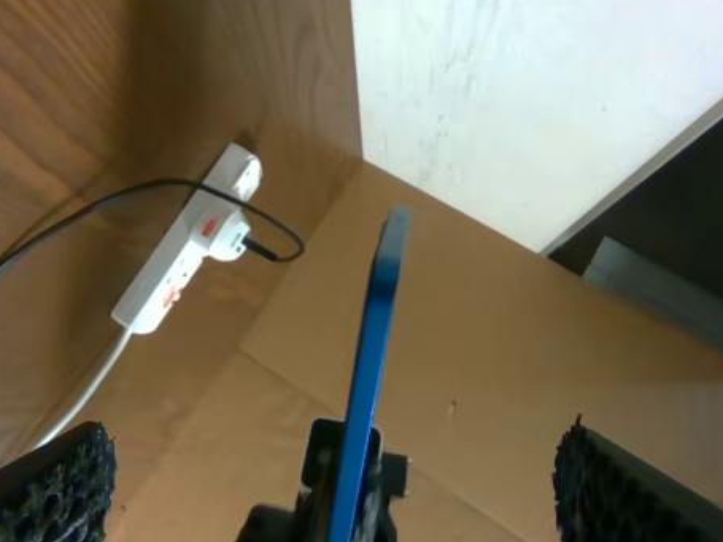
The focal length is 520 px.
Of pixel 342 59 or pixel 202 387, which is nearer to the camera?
pixel 342 59

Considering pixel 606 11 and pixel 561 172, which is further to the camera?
pixel 561 172

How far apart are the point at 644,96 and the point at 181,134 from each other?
16.10 inches

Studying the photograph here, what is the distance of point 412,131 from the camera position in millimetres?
768

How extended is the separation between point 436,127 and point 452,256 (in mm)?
249

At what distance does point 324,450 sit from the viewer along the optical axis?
277 millimetres

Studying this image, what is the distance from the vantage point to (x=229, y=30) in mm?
414

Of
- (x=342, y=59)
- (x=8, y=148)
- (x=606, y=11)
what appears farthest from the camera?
(x=342, y=59)

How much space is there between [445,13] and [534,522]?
70.9cm

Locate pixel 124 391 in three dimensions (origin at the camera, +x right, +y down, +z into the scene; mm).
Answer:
(-278, 142, 592)

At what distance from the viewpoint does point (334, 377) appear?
85.2 cm

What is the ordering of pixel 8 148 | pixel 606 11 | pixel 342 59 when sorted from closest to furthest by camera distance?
pixel 8 148 → pixel 606 11 → pixel 342 59

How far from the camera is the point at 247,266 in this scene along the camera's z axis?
2.399 feet

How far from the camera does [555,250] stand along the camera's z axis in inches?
33.92

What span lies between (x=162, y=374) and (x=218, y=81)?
399 mm

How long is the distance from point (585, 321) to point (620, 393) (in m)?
0.120

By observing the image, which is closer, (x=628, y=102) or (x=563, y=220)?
(x=628, y=102)

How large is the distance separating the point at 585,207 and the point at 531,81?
0.737 feet

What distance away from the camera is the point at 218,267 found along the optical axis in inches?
25.45

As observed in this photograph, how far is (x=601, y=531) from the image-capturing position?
8.3cm

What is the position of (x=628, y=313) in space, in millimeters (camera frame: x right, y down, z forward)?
(428, 69, 844)

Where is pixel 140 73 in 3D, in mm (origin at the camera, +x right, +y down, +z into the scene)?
(-153, -137, 350)

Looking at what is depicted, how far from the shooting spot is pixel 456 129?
696mm
